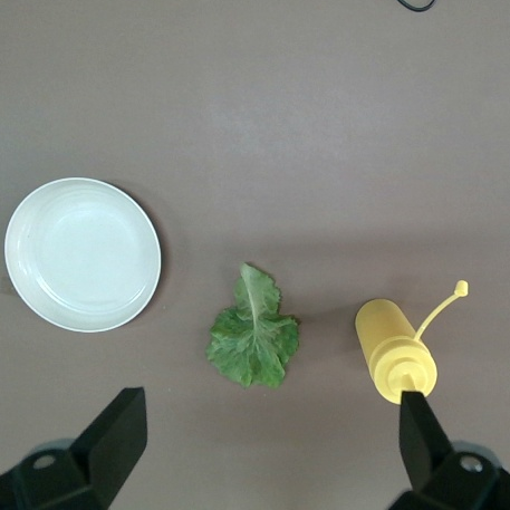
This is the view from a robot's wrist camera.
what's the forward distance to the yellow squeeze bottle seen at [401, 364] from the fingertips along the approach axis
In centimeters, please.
23.4 centimeters

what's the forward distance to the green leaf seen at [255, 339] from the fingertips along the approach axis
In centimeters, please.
38.9 centimeters

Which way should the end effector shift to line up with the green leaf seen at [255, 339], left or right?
Left

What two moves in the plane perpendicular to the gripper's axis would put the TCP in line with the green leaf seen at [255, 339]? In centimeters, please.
5.2 centimeters left, 11.1 centimeters down

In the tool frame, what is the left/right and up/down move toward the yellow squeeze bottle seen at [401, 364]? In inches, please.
4.0 inches right, 3.2 inches down

